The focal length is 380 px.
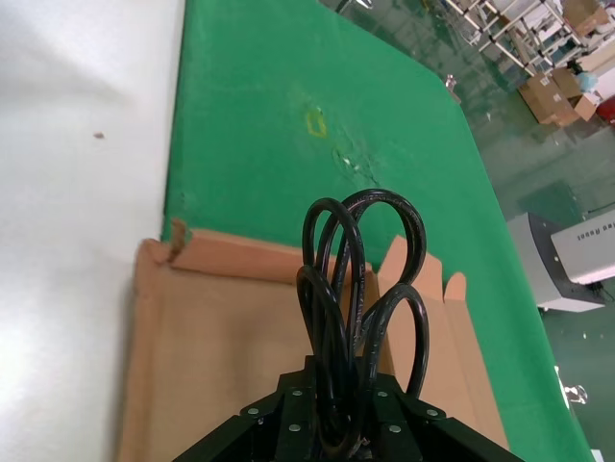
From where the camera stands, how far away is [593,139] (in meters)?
5.08

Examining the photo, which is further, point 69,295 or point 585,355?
point 585,355

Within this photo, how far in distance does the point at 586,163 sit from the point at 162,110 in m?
5.38

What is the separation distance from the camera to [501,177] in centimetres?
293.3

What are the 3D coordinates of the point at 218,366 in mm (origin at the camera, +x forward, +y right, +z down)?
(281, -68, 99)

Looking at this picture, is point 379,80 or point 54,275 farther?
point 379,80

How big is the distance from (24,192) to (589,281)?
252.5 centimetres

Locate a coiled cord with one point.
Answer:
(359, 289)

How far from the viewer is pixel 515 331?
55.0 centimetres

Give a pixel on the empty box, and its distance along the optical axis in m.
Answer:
(212, 326), 0.291 m

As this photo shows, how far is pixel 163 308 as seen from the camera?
0.27m

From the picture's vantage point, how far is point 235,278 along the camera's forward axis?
1.049ft

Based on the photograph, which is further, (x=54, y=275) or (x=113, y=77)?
(x=113, y=77)

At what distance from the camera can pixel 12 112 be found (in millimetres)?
284

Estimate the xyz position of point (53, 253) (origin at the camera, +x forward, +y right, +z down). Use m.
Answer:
(0.257, -0.177, 0.014)

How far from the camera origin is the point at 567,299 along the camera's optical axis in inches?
76.22

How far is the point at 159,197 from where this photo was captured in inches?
12.60

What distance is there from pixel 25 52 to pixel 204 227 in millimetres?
206

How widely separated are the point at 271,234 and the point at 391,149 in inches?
11.32
